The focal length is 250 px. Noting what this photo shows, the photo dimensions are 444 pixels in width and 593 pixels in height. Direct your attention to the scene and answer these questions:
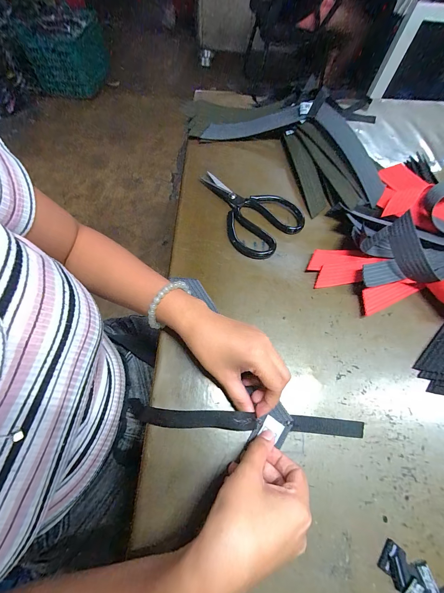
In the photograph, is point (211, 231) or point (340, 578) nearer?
point (340, 578)

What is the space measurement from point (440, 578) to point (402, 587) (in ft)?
0.124

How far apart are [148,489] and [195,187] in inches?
16.35

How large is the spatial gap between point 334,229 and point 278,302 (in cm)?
16.1

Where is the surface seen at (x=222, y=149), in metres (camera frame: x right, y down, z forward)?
(0.002, -0.280, 0.467)

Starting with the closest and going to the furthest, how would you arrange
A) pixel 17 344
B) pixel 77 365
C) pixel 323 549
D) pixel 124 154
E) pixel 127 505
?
pixel 17 344 → pixel 77 365 → pixel 323 549 → pixel 127 505 → pixel 124 154

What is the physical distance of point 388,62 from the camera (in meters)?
0.872

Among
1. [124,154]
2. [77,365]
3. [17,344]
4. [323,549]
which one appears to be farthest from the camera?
[124,154]

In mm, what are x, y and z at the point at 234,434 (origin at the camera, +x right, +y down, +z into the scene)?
(13, 146, 260)

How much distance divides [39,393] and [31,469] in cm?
4.9

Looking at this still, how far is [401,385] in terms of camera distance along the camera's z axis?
0.291 metres

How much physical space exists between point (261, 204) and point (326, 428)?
32.0 cm

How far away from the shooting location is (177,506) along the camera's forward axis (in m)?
0.233

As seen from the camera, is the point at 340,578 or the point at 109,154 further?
the point at 109,154

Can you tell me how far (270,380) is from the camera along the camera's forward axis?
233mm

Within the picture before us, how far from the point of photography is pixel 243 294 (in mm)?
333

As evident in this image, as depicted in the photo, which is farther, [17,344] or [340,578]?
[340,578]

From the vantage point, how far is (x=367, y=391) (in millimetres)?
286

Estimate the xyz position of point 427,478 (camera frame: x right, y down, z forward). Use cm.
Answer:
(21.0, 18.6, 25.1)

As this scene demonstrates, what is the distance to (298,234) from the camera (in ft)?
1.239

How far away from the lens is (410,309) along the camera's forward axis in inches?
13.13

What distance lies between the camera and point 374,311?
1.062 ft

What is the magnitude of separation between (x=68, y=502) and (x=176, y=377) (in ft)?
0.532
